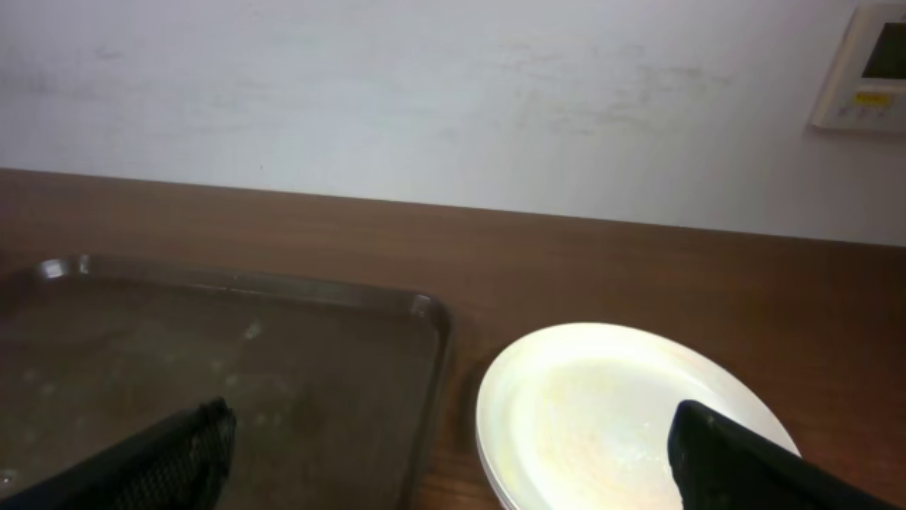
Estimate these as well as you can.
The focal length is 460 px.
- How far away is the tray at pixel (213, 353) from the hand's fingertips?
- I estimate 0.319 m.
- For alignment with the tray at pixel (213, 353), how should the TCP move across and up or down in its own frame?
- To center the tray at pixel (213, 353) on the tool axis, the gripper moves 0.184 m to the left and 0.146 m down.
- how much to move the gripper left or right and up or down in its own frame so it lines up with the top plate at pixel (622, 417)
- The gripper should go 0.115 m to the right and 0.156 m down.
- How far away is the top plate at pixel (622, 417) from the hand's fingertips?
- I estimate 0.253 m.
